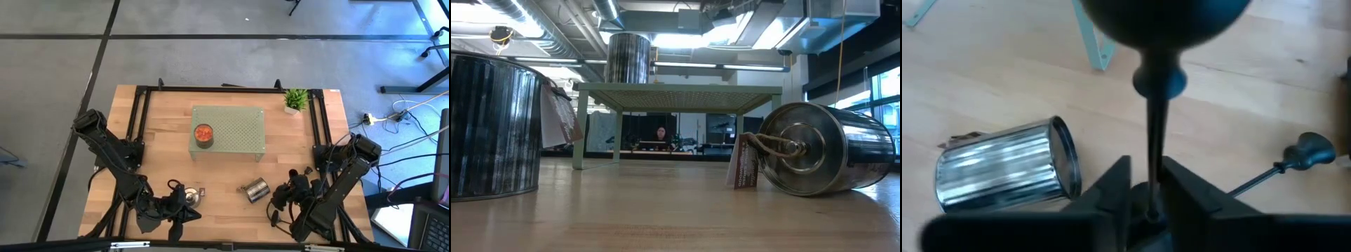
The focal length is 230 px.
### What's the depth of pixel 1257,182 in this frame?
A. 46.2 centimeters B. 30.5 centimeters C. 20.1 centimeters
C

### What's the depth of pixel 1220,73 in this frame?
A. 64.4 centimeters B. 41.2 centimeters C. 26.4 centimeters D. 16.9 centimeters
C

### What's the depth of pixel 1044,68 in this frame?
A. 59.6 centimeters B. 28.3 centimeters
B

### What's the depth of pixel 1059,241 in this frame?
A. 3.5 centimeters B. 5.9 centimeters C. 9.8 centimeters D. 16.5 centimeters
A

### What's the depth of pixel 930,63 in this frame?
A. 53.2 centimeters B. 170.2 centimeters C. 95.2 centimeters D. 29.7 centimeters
D

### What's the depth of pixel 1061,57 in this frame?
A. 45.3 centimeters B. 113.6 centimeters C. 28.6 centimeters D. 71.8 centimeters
C

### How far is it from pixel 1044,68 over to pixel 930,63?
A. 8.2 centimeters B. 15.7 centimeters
B

